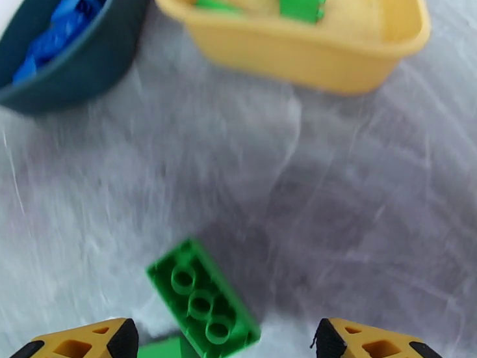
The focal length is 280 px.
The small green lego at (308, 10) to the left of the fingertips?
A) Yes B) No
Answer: B
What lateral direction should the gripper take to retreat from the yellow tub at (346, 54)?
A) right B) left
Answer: B
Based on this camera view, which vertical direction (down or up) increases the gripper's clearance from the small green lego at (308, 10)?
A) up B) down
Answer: B
